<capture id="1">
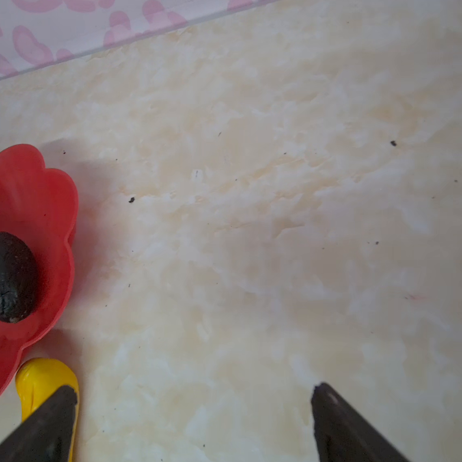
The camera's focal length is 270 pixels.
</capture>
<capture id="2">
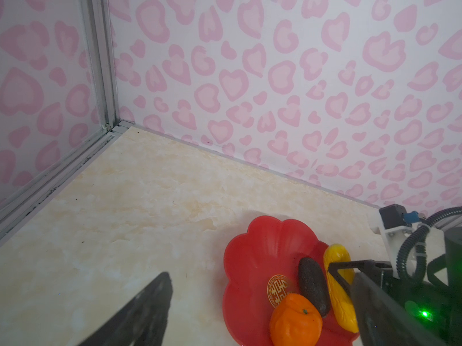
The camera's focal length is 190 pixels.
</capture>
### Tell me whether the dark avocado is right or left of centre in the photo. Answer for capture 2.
right

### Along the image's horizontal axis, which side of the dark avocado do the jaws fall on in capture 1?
right

